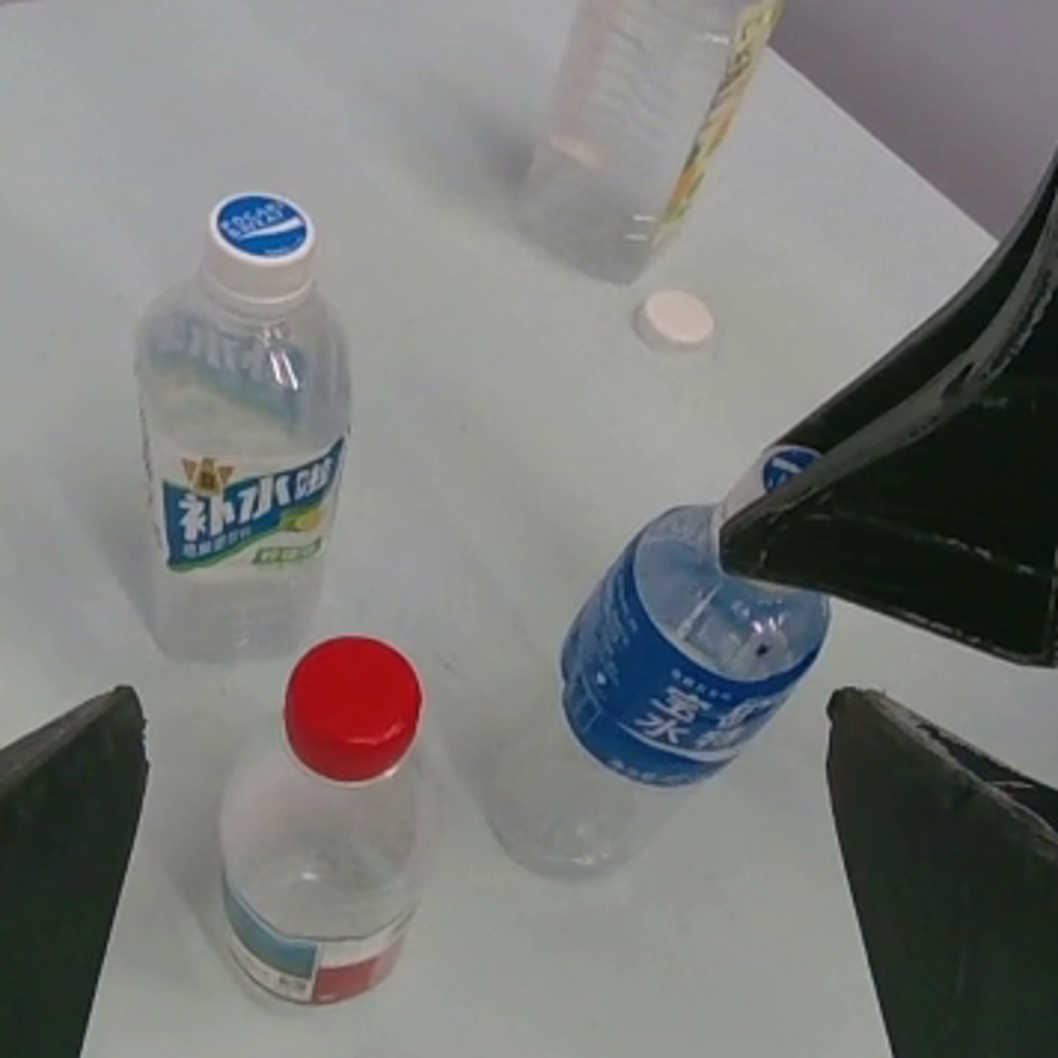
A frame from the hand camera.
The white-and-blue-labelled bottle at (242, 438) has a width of 0.06 m.
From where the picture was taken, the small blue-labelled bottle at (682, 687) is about 0.33 m away.
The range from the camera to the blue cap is 0.32 m.
